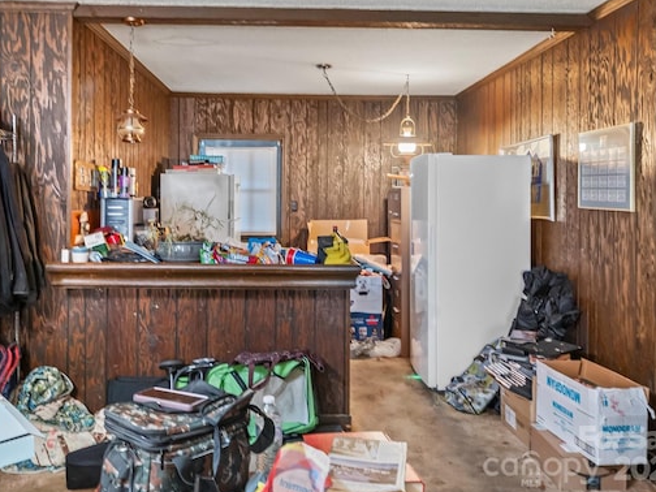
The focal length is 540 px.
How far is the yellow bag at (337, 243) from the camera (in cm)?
319.3
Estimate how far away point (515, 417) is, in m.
3.21
